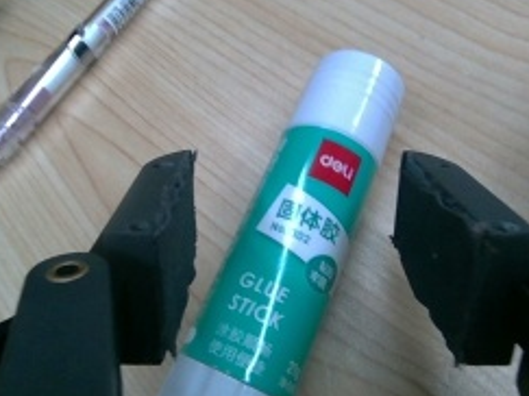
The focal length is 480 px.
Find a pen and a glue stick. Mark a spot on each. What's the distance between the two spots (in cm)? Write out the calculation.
Pen: pixel (7, 129), depth ≈ 14.5 cm
Glue stick: pixel (234, 375), depth ≈ 8.5 cm
Difference across the image ≈ 8.7 cm
Depth difference = 14.5 − 8.5 = 6.0 cm
Straight-line distance = √(difference across the image² + depth difference²) = √(8.7² + 6.0²) = 10.6 cm
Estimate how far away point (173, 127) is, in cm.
14.8
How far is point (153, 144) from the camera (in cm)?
14.6
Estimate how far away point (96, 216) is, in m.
0.14
